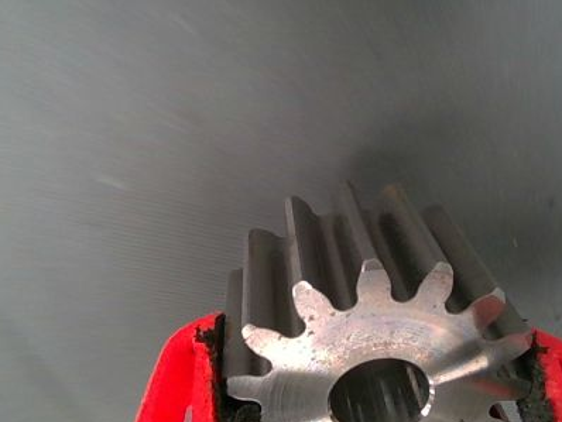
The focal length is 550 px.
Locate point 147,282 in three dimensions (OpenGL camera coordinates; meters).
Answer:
(-0.033, -0.018, -0.140)

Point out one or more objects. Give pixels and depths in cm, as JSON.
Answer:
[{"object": "larger gear", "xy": [367, 387], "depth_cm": 8.9}]

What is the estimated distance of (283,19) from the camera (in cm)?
11.1

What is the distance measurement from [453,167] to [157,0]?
0.07m

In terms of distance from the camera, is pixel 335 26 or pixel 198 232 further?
pixel 198 232

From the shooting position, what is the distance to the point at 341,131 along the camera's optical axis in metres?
0.12

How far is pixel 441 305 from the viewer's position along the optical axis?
7.5 cm

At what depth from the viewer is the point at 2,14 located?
4.44 inches

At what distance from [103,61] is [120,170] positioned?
0.079 feet

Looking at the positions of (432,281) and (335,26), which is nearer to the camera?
(432,281)

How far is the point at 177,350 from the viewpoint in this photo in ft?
0.27

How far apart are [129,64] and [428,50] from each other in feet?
0.20

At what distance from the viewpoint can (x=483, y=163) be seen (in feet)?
0.39

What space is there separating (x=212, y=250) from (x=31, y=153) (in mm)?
46

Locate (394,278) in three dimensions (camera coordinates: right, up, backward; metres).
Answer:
(0.016, -0.010, -0.079)

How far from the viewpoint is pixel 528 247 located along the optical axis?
0.423ft

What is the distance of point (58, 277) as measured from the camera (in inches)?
5.51

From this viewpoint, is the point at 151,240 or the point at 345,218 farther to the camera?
the point at 151,240
